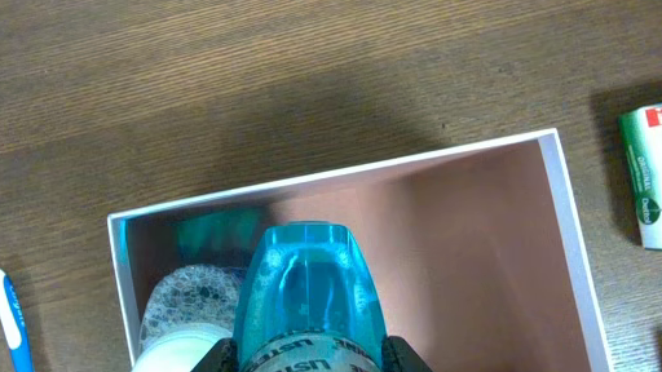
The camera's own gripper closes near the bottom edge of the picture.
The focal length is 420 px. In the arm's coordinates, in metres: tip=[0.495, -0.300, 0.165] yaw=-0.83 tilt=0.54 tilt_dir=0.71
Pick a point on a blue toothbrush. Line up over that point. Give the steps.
Blue toothbrush: pixel (8, 306)
Where the gripper would land: (311, 359)
Error right in the image ≈ -0.181 m
Error up in the image ≈ -0.012 m (measured in the arm's xy plane; from this camera angle, the point appears above the landing spot)
Image right, in the arm's axes = (cos(yaw), sin(yaw)) = (cos(-0.83), sin(-0.83)) = (0.675, -0.738)
Image up, in the arm's axes = (-sin(yaw), cos(yaw)) = (0.738, 0.675)
Move = error right × image right + error up × image up = -0.181 × (0.675, -0.738) + (-0.012) × (0.738, 0.675) = (-0.131, 0.125) m
Goal = tip + move = (0.495, -0.300) + (-0.131, 0.125) = (0.364, -0.175) m
Length of the move = √((-0.131)² + 0.125²) = 0.181 m
Lined up before moving (within 0.02 m)? 0.181 ≥ 0.02, so no
